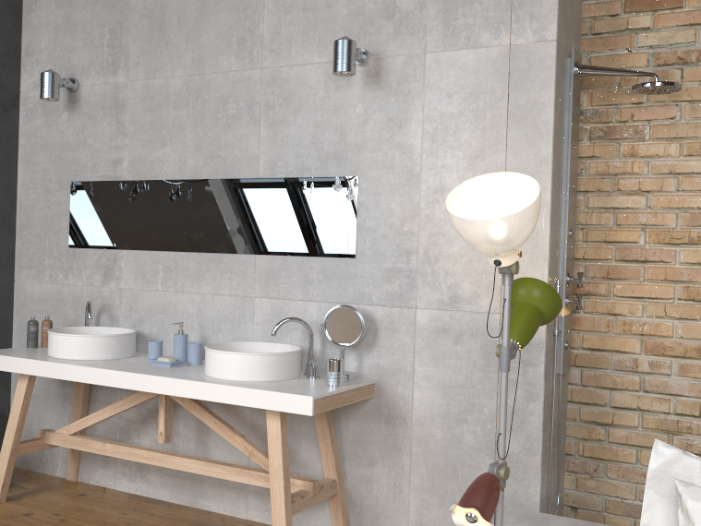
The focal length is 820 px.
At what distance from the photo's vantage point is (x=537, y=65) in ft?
9.02

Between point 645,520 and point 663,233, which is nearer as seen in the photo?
point 645,520

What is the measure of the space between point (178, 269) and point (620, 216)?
2.41 metres

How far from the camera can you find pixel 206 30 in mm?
4189

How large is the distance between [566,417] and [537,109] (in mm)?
1024

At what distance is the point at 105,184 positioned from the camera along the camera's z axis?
4496 millimetres

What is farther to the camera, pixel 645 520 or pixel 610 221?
pixel 610 221

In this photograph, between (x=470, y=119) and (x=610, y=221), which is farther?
(x=470, y=119)

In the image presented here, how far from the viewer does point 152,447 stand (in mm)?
4334

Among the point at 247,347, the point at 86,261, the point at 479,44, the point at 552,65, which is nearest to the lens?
the point at 552,65

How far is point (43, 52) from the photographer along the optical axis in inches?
187

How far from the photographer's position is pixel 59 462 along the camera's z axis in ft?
15.3

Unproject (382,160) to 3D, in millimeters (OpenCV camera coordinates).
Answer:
(146, -467, 3714)

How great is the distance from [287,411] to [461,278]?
937 mm

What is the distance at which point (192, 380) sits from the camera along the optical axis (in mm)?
3501

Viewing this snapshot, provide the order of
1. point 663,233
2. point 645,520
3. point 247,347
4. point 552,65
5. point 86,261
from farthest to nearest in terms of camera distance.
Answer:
point 86,261, point 247,347, point 552,65, point 663,233, point 645,520

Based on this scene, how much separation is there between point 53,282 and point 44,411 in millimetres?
747

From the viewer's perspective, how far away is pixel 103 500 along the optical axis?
4.25 meters

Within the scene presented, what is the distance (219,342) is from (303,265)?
1.77 feet

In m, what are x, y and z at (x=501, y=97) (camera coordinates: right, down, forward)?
(0.64, -0.70, 3.46)

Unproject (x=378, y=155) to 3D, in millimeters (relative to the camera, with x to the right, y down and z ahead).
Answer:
(126, -489, 3726)

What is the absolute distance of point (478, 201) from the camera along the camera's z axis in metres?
2.41

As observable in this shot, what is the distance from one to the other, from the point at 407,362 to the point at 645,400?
1.26 meters
